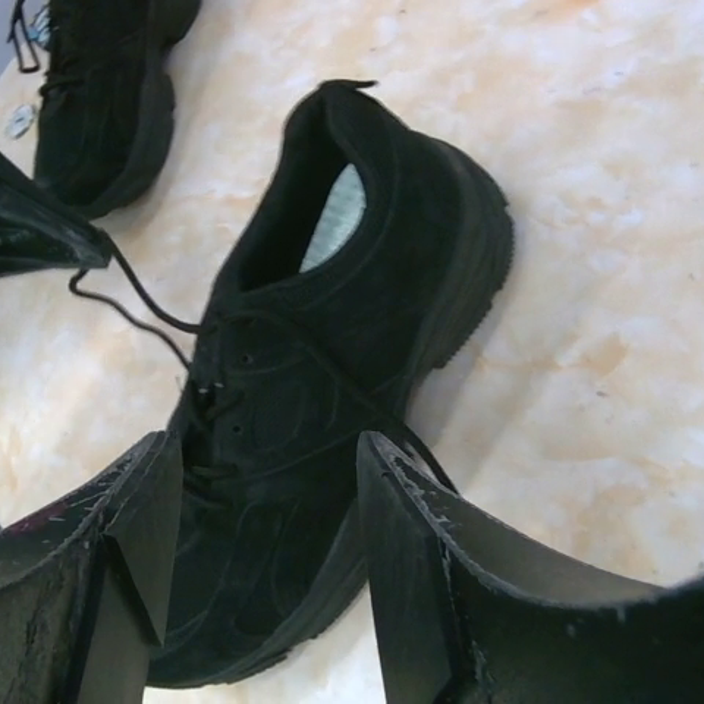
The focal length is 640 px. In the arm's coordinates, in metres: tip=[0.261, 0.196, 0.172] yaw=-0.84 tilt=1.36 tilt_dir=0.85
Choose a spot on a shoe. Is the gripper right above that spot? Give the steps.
Shoe: at (106, 109)
Spot straight below the gripper: (456, 547)
Error right in the picture ~ -0.190 m
Error up in the picture ~ 0.303 m
Picture right, in the arm's axes = (cos(yaw), sin(yaw)) = (cos(-0.84), sin(-0.84)) = (0.667, -0.745)
Picture up, in the arm's axes = (-sin(yaw), cos(yaw)) = (0.745, 0.667)
Move = error right * picture right + error up * picture up = -0.190 * (0.667, -0.745) + 0.303 * (0.745, 0.667) = (0.099, 0.344) m
Goal = tip + move = (0.261, 0.196) + (0.099, 0.344) = (0.360, 0.540) m
Distance to move = sqrt(0.099**2 + 0.344**2) = 0.358 m
Lined up (within 0.02 m)? 0.358 >= 0.02, so no
